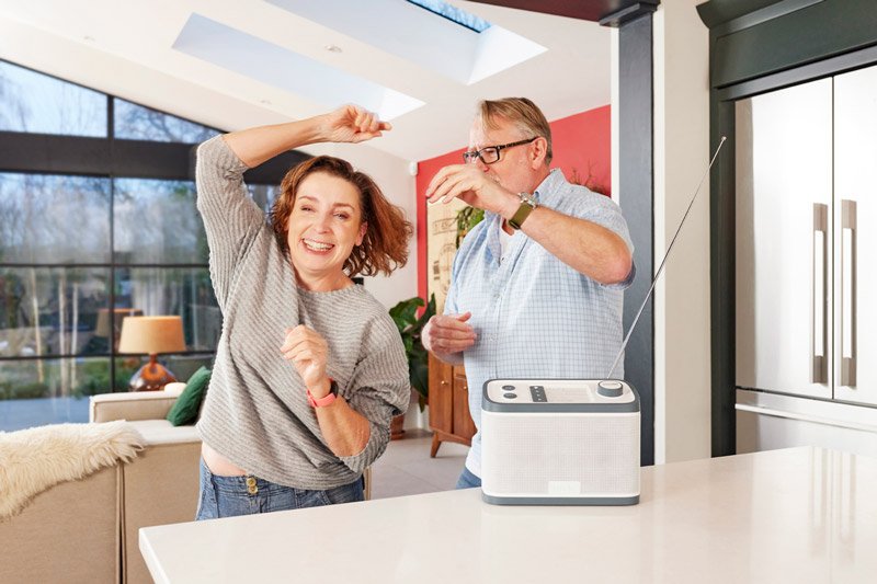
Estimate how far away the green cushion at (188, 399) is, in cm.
462.5
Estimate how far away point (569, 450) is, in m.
1.289
